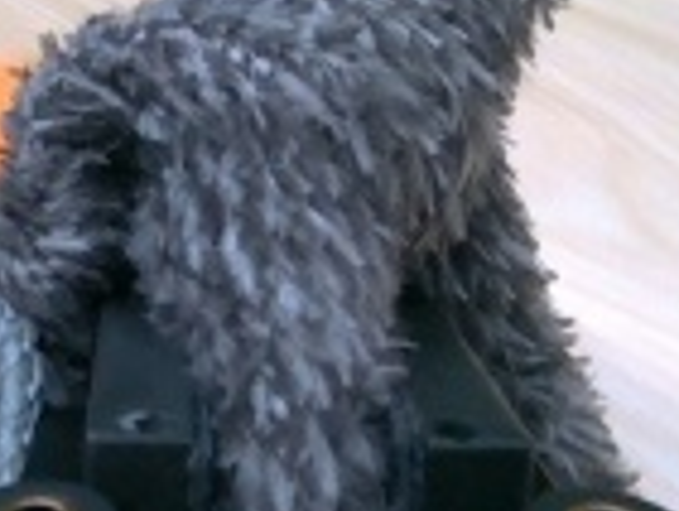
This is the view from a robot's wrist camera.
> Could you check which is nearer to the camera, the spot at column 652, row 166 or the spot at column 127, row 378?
the spot at column 127, row 378
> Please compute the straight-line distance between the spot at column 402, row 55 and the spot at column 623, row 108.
roughly 0.178 m
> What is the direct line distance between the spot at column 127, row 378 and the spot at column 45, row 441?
roughly 0.010 m
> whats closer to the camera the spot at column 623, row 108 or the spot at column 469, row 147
the spot at column 469, row 147
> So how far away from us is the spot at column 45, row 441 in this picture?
roughly 0.079 m
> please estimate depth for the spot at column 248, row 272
roughly 0.075 m
